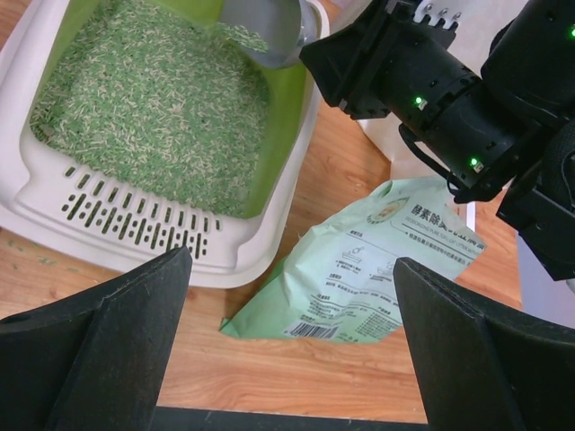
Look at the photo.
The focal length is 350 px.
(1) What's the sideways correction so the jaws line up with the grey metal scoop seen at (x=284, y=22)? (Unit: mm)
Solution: left: 15 mm
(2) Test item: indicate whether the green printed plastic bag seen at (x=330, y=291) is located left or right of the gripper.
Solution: right
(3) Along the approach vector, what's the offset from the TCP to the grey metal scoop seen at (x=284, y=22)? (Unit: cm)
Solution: 30.0 cm
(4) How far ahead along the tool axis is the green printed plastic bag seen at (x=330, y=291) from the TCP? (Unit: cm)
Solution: 9.8 cm
